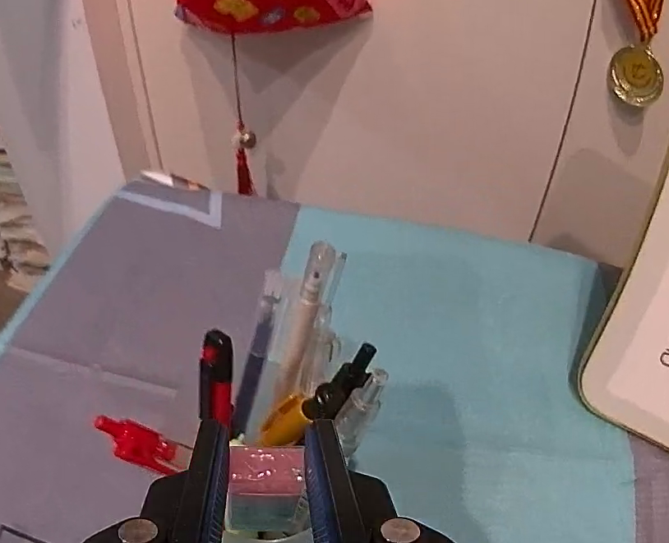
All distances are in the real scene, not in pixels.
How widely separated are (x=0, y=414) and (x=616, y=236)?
670mm

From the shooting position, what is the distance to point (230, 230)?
0.387 metres

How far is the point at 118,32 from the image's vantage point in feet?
1.765

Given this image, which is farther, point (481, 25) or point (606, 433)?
point (481, 25)

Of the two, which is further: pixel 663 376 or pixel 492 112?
pixel 492 112

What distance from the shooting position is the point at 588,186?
54.7 cm

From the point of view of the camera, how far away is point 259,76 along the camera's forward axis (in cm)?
56.1

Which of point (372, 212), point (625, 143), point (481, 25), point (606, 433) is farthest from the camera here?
point (372, 212)

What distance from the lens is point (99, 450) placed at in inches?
9.81

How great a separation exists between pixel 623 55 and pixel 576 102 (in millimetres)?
79

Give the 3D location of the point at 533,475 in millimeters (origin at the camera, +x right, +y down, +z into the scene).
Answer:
(116, 111, 254)

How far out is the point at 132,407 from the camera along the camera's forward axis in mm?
271

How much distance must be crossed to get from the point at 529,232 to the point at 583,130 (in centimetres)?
15.7

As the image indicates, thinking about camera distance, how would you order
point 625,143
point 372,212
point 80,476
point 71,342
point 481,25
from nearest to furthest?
point 80,476
point 71,342
point 481,25
point 625,143
point 372,212

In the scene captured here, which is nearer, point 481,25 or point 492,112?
point 481,25

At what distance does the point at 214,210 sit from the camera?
15.82 inches

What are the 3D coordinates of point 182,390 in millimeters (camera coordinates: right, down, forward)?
(-89, 70, 283)

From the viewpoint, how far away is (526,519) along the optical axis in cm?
23.5

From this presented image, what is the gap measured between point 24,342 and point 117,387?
3.35 inches

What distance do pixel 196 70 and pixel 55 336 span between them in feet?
1.308

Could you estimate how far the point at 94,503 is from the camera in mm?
226

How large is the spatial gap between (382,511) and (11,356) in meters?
0.300

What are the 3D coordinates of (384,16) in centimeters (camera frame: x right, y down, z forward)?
(5.8, -26.4, 47.7)
